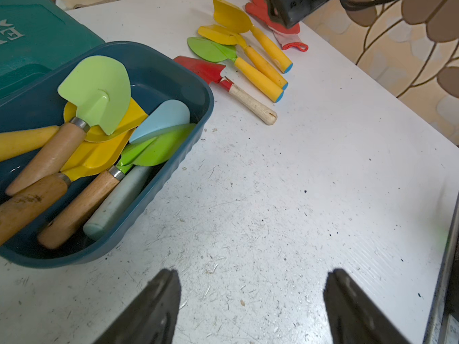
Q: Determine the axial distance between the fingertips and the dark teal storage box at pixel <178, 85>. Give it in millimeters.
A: 268 mm
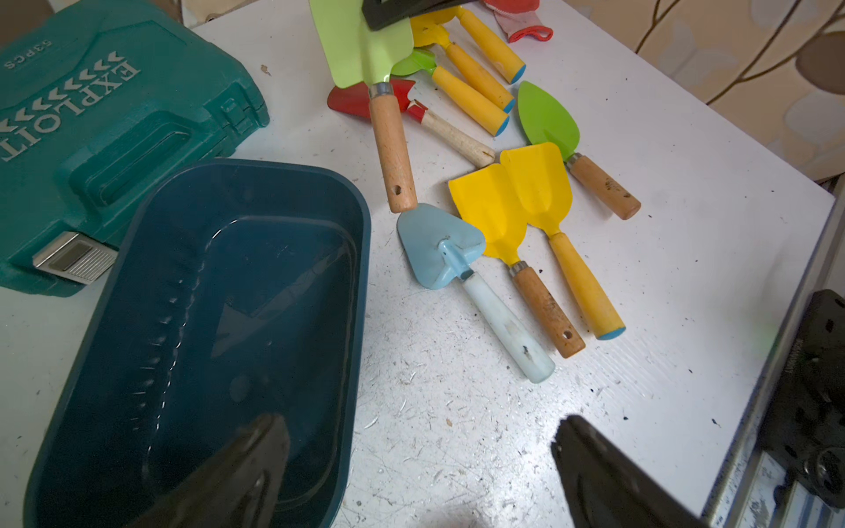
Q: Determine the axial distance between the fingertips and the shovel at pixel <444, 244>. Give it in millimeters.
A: 184 mm
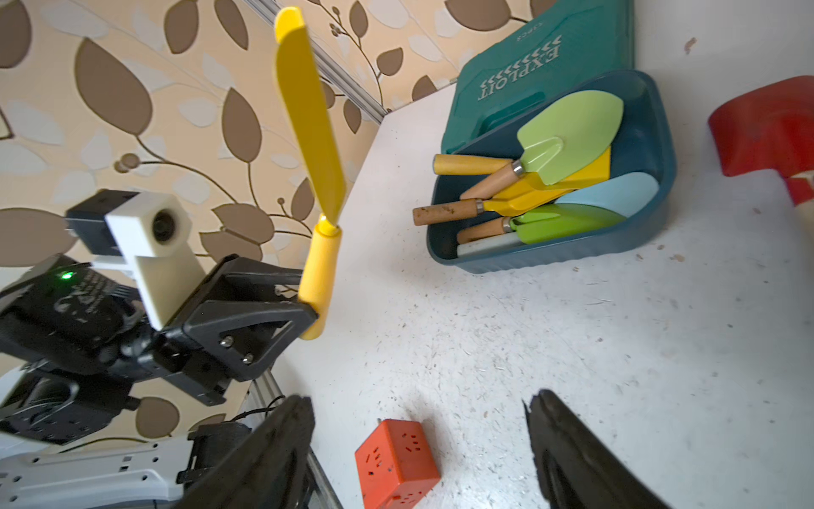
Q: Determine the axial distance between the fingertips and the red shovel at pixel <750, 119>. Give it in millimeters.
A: 171 mm
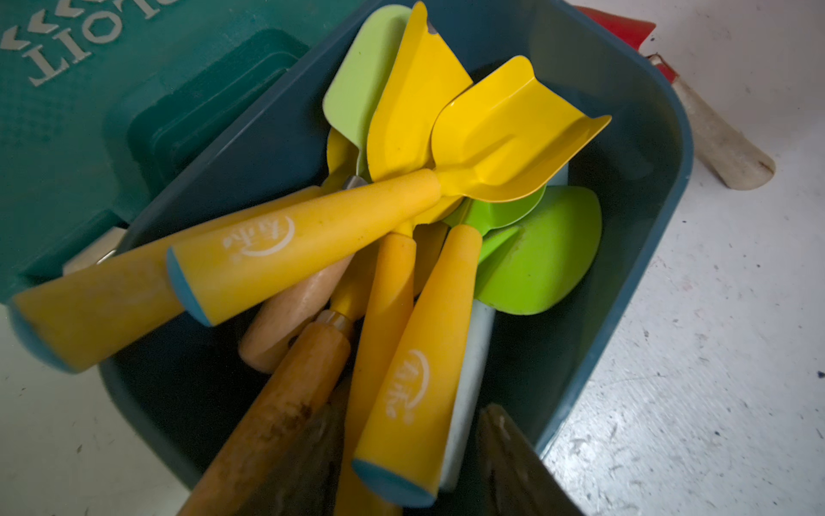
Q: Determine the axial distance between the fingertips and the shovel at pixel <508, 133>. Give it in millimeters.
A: 111 mm
